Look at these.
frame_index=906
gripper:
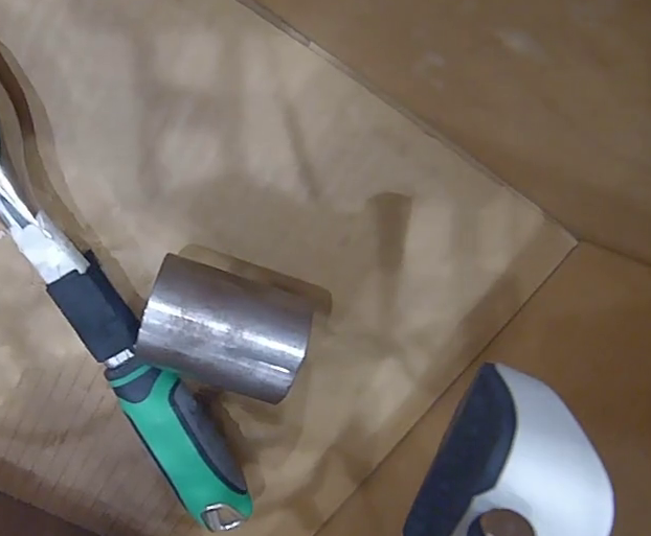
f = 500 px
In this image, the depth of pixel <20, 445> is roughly 19cm.
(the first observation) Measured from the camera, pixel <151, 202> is 17cm away.
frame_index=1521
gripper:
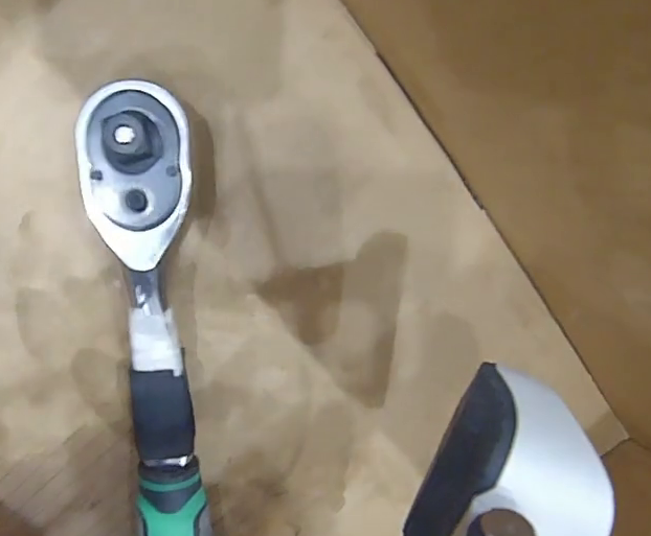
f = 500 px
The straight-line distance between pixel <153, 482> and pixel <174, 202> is 9cm.
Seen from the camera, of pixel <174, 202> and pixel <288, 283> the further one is pixel <288, 283>.
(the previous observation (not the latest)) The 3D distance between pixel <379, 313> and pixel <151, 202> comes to 9cm.
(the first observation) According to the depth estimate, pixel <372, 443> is 21cm from the camera.
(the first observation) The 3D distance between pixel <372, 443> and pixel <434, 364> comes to 4cm.
